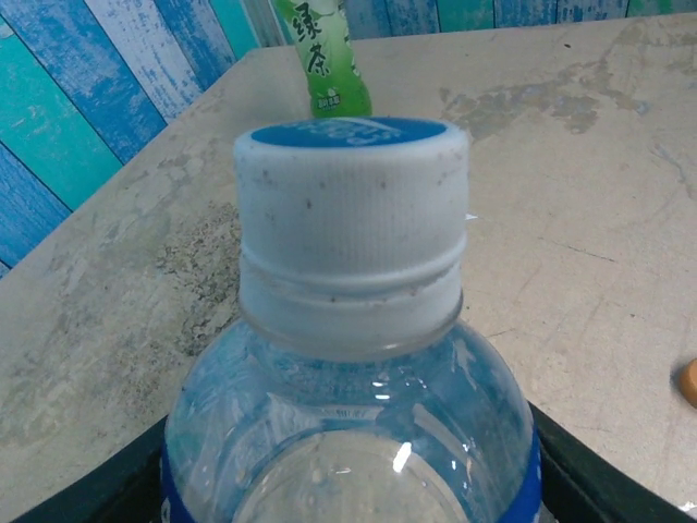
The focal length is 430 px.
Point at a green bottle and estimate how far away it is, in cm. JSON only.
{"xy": [318, 26], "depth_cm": 38.6}
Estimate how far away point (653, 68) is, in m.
0.406
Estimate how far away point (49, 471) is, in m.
0.290
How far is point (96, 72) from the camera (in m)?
0.539
